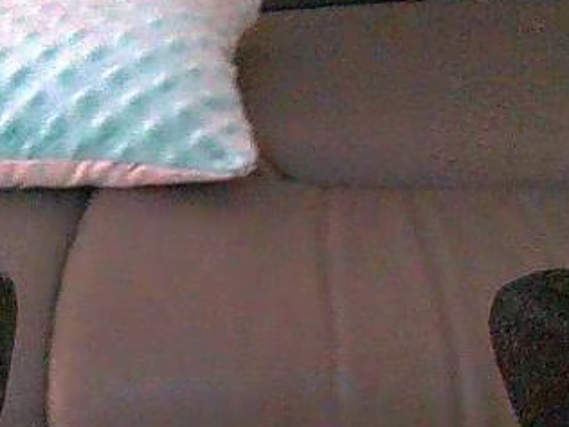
Prompt: Checking: how far is point (x=184, y=80) from my camera right now?
[A] 407mm
[B] 280mm
Response: A

Prompt: Checking: how far is point (x=44, y=377) from my camera right now?
[A] 350mm
[B] 594mm
[C] 122mm
[D] 206mm
Response: A

Prompt: Checking: how far is point (x=425, y=280) from my camera right now?
[A] 378mm
[B] 572mm
Response: A

Prompt: Checking: how far is point (x=319, y=231) from my camera right now?
[A] 197mm
[B] 96mm
[C] 404mm
Response: C

